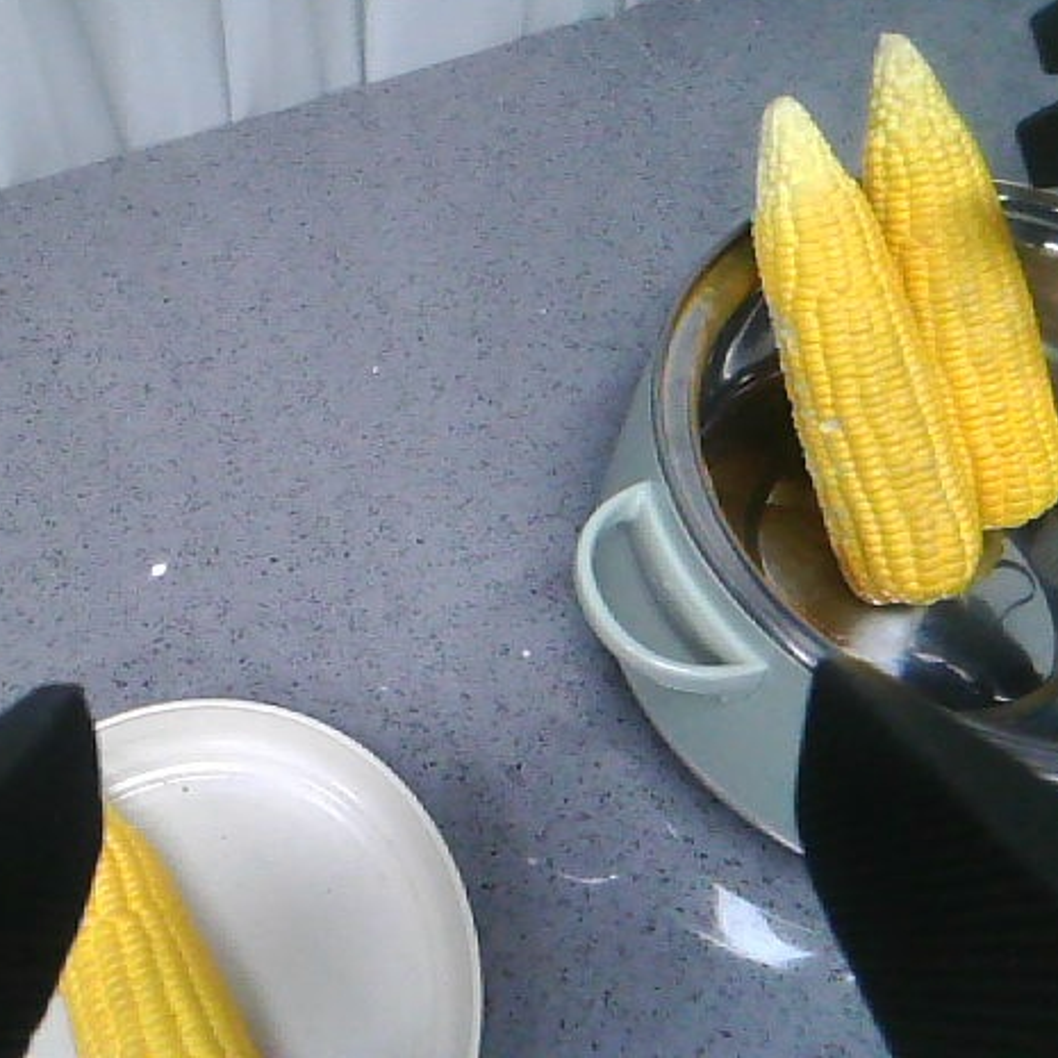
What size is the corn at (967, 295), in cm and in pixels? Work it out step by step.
Actual span ≈ 17.7 cm
Endpoints: (879, 44), (1043, 509)
Span in the image = sqrt((1043 - 879)^2 + (509 - 44)^2) = 493 px
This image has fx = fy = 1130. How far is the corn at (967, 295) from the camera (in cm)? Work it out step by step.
Distance = focal length * actual span / span in the image = 1130 * 17.7 / 493 = 40.6 cm
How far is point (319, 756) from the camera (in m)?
0.417
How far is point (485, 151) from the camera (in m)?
0.643
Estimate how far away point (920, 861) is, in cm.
9.6
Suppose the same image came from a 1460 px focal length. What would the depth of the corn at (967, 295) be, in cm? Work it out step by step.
Distance = focal length * actual span / span in the image = 1460 * 17.7 / 493 = 52.4 cm
